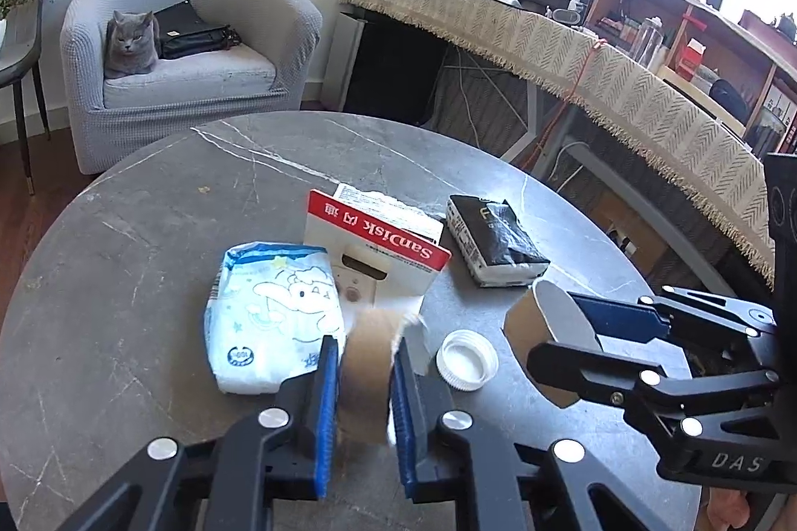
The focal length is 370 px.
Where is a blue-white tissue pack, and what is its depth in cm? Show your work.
Position in the image: (275, 313)
Endpoints: (203, 326), (340, 306)
Size in pixels = √((340 - 203)² + (326 - 306)²) = 138 px
Actual size ≈ 6.0 cm
Depth = focal length · actual size / size in pixels = 370 · 6.0 / 138 = 16.1 cm
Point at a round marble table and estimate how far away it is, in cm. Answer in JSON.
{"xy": [124, 276], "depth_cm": 16.5}
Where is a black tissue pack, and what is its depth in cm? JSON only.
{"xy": [495, 240], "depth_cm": 22.4}
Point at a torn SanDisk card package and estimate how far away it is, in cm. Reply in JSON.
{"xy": [379, 246], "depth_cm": 18.8}
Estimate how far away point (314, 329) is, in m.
0.151
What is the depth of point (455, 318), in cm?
20.1
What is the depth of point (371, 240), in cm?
18.7
